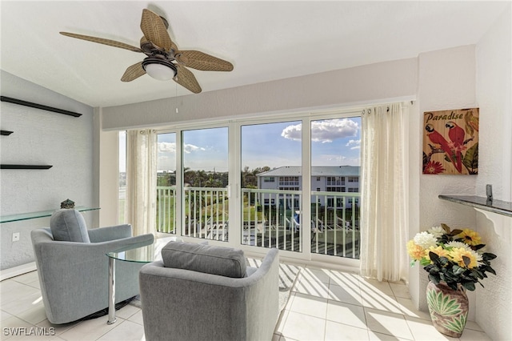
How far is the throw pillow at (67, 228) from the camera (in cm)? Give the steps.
Opposite edges: (49, 225), (86, 226)
Physical size ≈ 31.4 cm
Size in the image = √((86 − 49)² + (226 − 225)²) = 37 px
Focal length ≈ 230 px
Depth = focal length × physical size ÷ size in the image = 230 × 31.4 ÷ 37 = 195.2 cm
